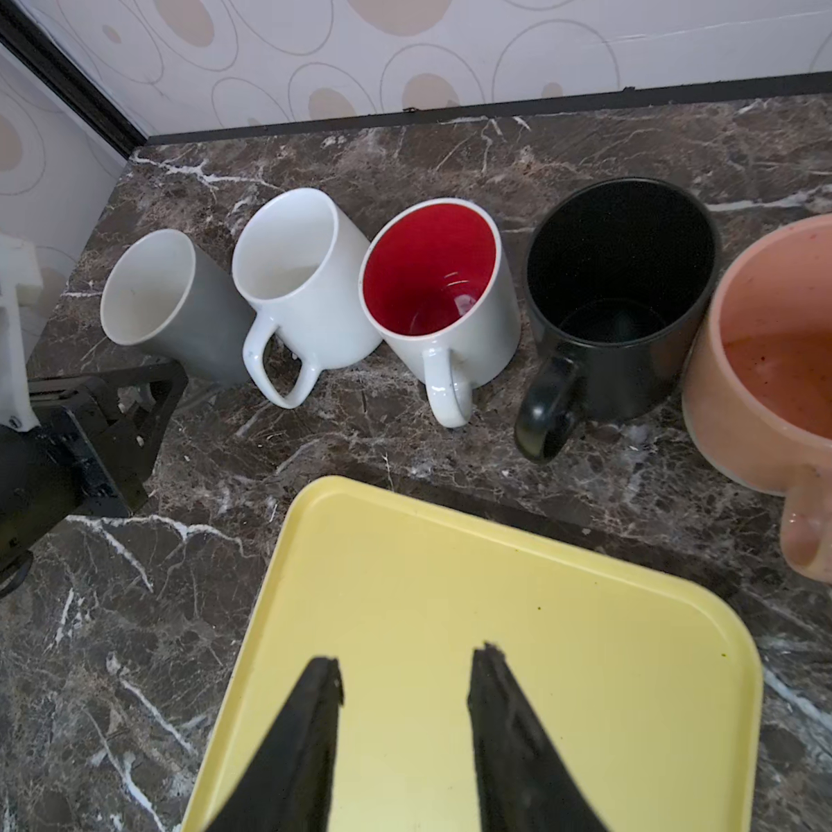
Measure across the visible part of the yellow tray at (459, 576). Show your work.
Actual size: about 28.4 cm
Opposite edges: (239, 654), (757, 654)
Size in pixels = 757 - 239 = 518 px
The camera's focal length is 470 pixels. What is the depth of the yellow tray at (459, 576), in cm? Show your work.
Distance from the camera = focal length * actual size / size in pixels = 470 * 28.4 / 518 = 25.8 cm
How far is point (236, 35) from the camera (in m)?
0.443
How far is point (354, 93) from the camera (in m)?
0.458
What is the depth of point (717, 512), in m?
0.241
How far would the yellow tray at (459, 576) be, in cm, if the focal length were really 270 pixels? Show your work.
Distance from the camera = focal length * actual size / size in pixels = 270 * 28.4 / 518 = 14.8 cm
